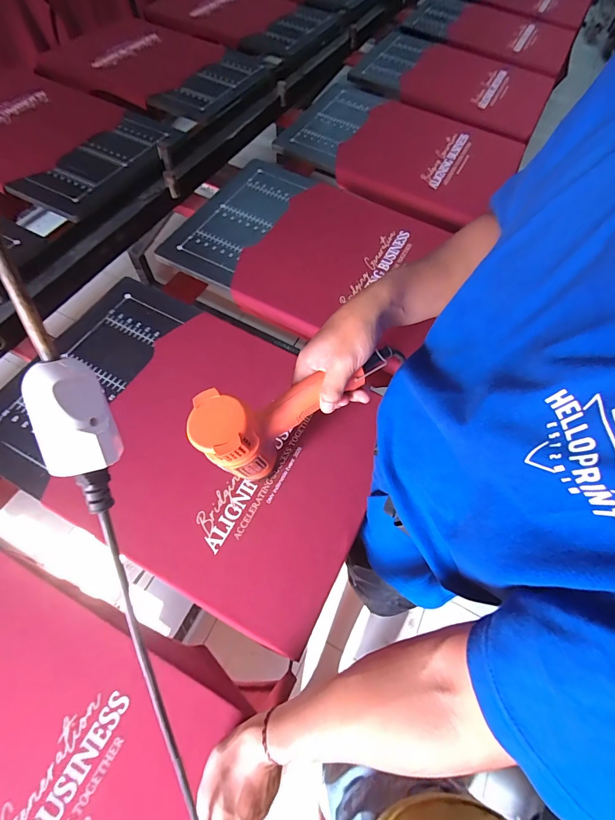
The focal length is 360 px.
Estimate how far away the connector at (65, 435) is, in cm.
21.4
